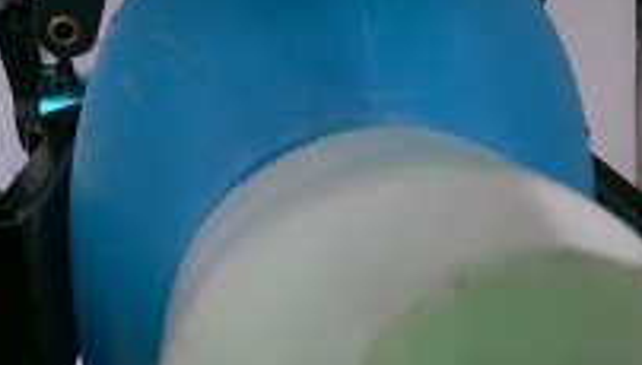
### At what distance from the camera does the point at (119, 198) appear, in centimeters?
From where the picture was taken, the point at (119, 198) is about 8.1 cm away.

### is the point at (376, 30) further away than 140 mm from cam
No.

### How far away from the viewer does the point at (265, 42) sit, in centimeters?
The z-distance from the camera to the point at (265, 42) is 7.6 cm.

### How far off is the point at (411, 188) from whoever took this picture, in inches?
From the viewpoint of this photo, the point at (411, 188) is 2.5 in away.

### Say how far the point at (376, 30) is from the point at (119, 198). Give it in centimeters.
A string stretched from the point at (376, 30) to the point at (119, 198) would measure 3.6 cm.

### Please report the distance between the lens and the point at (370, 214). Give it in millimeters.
In camera coordinates, the point at (370, 214) has a depth of 62 mm.

